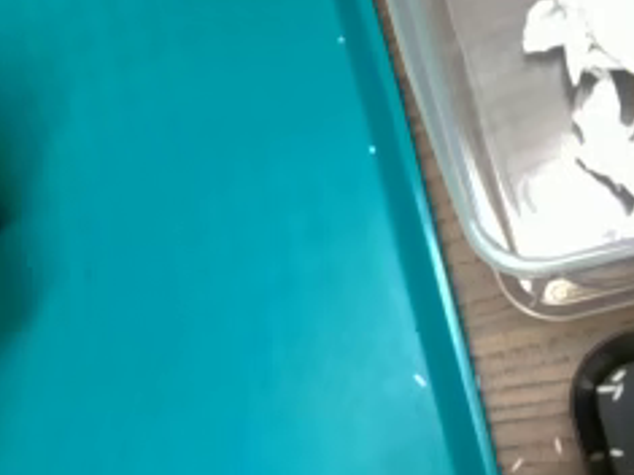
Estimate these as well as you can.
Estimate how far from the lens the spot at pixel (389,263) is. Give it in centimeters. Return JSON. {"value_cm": 36.3}
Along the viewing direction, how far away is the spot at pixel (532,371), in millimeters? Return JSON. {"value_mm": 344}
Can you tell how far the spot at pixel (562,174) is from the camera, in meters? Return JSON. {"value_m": 0.349}
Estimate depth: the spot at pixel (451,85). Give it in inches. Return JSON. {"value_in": 14.3}
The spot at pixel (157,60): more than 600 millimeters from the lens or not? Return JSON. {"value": false}
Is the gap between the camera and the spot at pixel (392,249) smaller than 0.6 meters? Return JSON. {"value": true}
